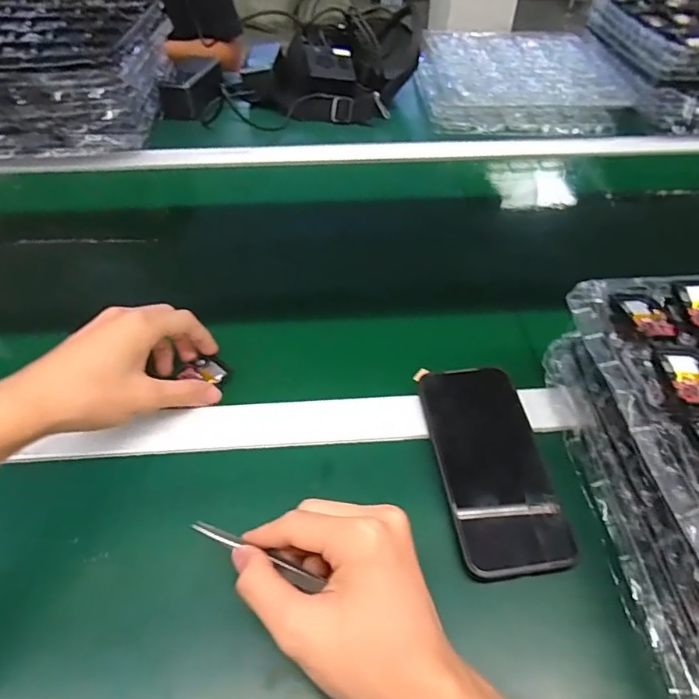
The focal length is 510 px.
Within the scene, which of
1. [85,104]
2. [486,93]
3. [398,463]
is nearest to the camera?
[398,463]

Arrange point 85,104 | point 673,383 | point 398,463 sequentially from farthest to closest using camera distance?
point 85,104
point 398,463
point 673,383

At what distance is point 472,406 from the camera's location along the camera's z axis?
1.309 ft

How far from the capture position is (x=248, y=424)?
0.41m

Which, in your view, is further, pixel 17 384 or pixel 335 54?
pixel 335 54

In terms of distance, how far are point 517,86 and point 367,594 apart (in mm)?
766

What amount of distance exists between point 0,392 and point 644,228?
3.128 ft

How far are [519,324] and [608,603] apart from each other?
245 mm

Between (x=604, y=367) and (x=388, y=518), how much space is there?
0.17m

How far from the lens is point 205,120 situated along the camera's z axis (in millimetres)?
763

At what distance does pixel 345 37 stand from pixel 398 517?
84.4 centimetres

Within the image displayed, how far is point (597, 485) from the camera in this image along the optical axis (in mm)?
347

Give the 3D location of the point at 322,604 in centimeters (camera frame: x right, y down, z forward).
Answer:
(-1.4, 12.9, 25.6)

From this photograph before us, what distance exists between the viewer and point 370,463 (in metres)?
0.38

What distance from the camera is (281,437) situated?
0.41 meters

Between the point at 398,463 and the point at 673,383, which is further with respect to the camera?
the point at 398,463

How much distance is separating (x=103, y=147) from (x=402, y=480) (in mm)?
617

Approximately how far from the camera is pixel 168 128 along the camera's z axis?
0.77 metres

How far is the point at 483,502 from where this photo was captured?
353 millimetres

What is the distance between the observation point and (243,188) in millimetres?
784

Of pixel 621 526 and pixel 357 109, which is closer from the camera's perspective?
pixel 621 526

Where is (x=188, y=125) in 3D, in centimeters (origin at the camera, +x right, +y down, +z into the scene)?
(-24.6, -34.2, 77.2)

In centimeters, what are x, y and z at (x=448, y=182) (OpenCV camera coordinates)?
(13.8, -23.4, 70.6)
